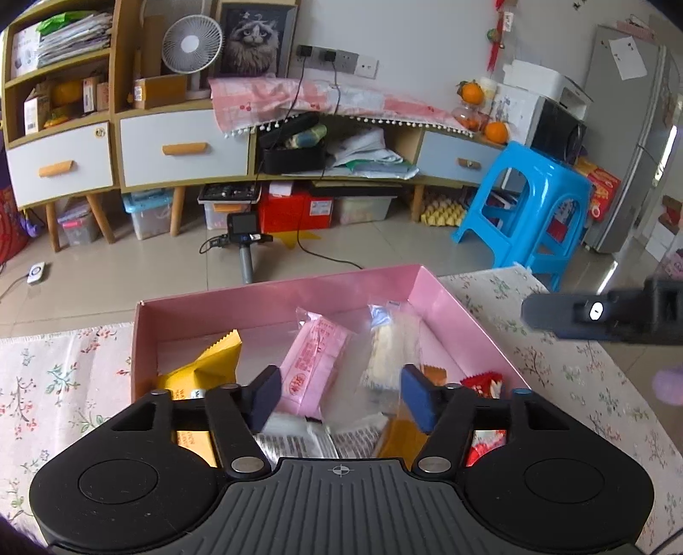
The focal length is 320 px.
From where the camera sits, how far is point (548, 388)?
10.26 inches

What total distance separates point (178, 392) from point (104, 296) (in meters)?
0.734

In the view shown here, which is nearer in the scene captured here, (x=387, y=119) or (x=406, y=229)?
(x=387, y=119)

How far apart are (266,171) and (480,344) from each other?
31.39 inches

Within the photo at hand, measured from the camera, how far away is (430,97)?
1099mm

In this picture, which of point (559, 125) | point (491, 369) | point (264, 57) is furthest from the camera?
point (559, 125)

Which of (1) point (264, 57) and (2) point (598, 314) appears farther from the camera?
(1) point (264, 57)

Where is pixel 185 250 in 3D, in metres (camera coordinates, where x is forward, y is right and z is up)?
(0.859, -0.464, 0.133)

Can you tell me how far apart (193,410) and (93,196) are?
96.4cm

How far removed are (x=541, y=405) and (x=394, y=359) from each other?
0.149 metres

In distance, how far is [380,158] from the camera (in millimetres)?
957

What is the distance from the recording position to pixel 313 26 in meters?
0.799

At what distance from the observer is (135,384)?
15.2 cm

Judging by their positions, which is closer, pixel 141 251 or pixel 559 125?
pixel 141 251

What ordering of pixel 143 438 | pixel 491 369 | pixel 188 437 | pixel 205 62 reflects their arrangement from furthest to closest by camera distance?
1. pixel 205 62
2. pixel 491 369
3. pixel 188 437
4. pixel 143 438

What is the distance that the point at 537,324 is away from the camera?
11.4 cm

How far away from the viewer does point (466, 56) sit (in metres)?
1.001

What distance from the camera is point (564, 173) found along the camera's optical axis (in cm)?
74.9

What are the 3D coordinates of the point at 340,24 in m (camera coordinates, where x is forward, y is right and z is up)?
(0.817, -0.008, 0.950)

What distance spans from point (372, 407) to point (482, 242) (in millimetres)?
1175

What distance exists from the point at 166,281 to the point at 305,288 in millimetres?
659

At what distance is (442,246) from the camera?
112.2 cm

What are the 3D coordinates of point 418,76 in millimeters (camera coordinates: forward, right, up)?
(1030, 302, 873)
